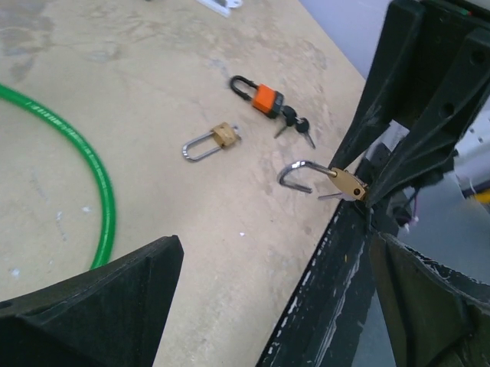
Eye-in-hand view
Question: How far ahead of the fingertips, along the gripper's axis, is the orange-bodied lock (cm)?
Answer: The remaining forward travel before the fingers are even with the orange-bodied lock is 34.8 cm.

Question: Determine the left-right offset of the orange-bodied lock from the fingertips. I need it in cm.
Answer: Compared with the fingertips, the orange-bodied lock sits off to the side by 3.1 cm left.

